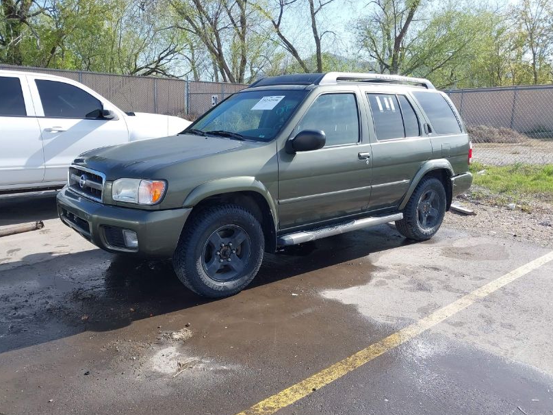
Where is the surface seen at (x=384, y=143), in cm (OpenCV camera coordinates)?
(119, -70, 541)

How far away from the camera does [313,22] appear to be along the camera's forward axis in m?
24.9

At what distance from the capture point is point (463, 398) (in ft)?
9.76

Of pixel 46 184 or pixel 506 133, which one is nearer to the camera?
pixel 46 184

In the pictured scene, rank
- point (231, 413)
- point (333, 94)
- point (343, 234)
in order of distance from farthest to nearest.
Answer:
point (343, 234)
point (333, 94)
point (231, 413)

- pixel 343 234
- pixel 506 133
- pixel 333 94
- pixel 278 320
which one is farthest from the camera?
pixel 506 133

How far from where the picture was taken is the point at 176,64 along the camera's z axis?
1259 inches

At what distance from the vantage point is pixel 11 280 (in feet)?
15.4

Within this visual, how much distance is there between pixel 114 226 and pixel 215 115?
82.6 inches

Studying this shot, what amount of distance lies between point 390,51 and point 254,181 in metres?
25.6

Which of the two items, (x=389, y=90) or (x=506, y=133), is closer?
(x=389, y=90)

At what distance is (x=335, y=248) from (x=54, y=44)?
78.5ft

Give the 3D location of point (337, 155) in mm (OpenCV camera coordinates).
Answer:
(607, -518, 4924)

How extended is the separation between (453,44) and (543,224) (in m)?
22.3

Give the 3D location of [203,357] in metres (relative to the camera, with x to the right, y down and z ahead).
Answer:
(-0.50, 1.04, 3.37)

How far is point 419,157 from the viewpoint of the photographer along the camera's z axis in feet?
19.0

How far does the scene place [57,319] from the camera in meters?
3.90

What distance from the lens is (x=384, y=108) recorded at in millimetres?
5544

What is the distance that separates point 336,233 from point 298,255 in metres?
0.78

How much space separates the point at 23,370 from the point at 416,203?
450 cm

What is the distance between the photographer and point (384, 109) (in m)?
5.54

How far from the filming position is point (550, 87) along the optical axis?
10.3 m

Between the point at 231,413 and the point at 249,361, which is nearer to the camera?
the point at 231,413
